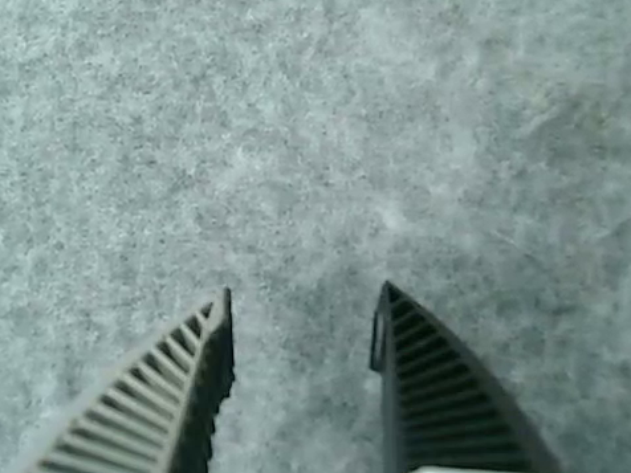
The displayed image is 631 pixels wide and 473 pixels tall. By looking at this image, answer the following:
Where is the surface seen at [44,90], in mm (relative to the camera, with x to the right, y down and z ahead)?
(-70, -38, 153)

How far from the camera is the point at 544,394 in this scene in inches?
4.93

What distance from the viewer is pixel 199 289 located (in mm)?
134

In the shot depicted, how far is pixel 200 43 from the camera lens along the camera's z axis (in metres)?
0.148

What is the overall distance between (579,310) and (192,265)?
0.272 feet

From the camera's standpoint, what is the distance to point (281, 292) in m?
0.133

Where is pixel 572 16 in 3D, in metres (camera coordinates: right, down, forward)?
(0.057, -0.049, 0.139)

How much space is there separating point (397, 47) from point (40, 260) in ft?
0.324

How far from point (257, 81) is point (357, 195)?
0.122ft

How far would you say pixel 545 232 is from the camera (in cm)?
13.1

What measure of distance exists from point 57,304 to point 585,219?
0.119 m

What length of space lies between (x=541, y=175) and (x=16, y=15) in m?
0.140

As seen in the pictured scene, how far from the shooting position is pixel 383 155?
0.137 m

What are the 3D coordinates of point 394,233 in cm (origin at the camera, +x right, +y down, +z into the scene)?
(1.7, -0.1, 13.3)

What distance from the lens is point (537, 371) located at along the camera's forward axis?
126 millimetres

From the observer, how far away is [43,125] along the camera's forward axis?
15.0 centimetres

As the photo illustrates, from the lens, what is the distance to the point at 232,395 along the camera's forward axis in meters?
0.129

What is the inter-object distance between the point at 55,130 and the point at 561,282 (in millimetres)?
124
